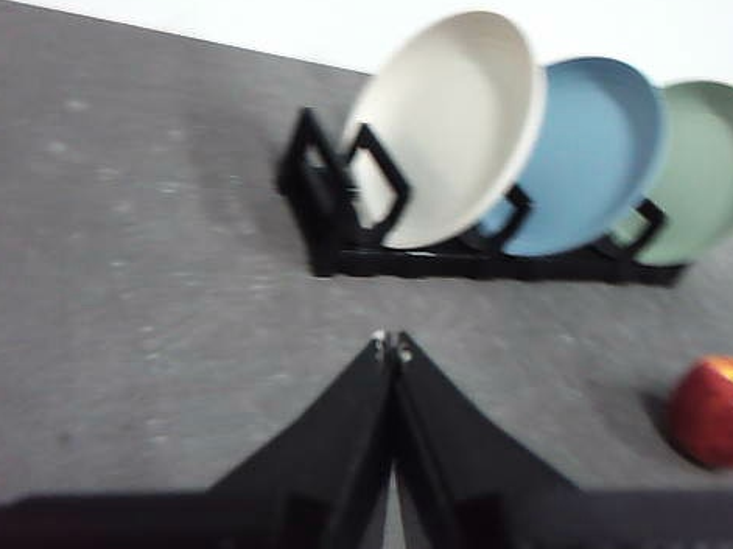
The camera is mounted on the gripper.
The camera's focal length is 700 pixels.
To line up with the red apple at (727, 406), the gripper must shift right.
The along-axis distance from the fingertips to the red apple at (727, 406) works out to 28 centimeters.
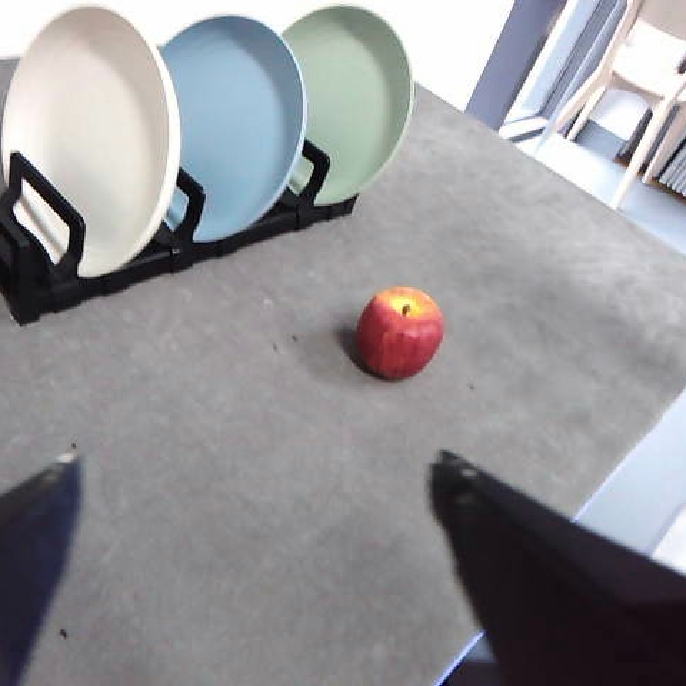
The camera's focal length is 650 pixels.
To line up with the red apple at (399, 327), the gripper must shift right.
The along-axis distance from the fingertips to the plate rack at (37, 286) works out to 38 centimeters.
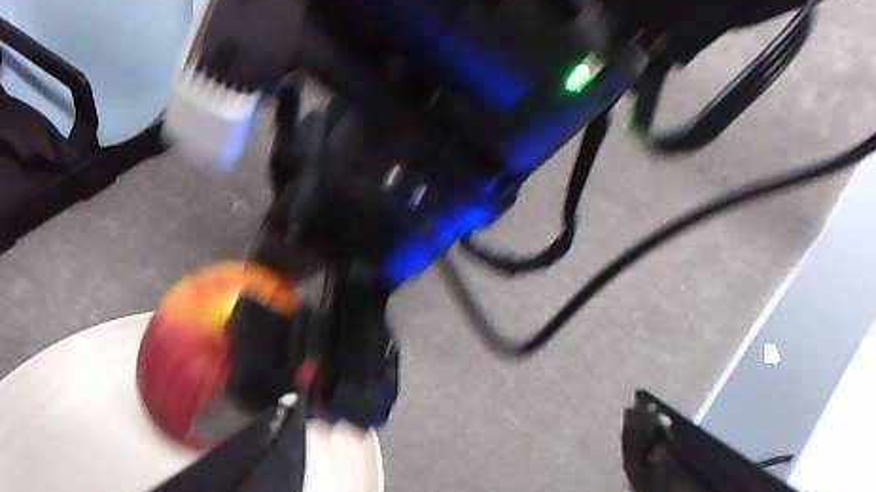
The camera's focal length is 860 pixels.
To line up with the plate at (61, 445), the gripper must shift left.
The along-axis distance from the fingertips to the plate at (61, 445) works out to 25 centimeters.
